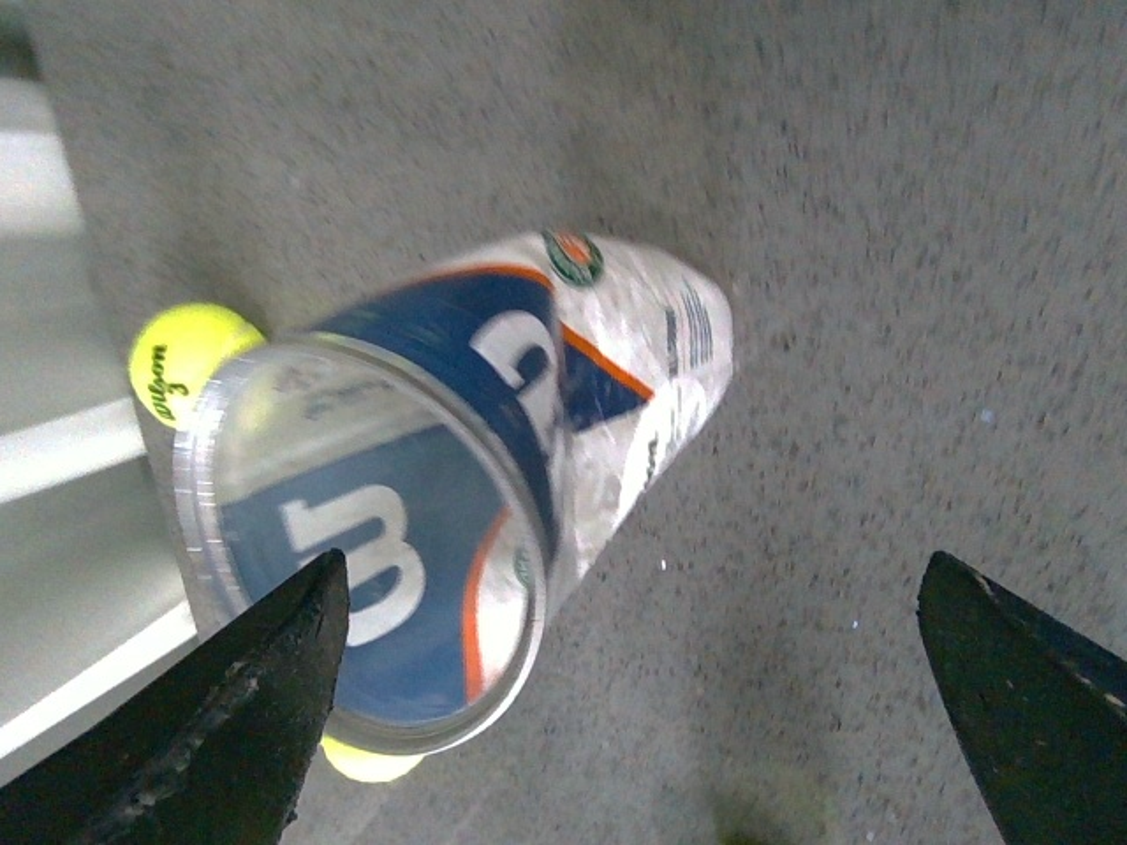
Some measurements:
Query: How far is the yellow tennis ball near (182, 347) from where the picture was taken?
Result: about 14.0 inches
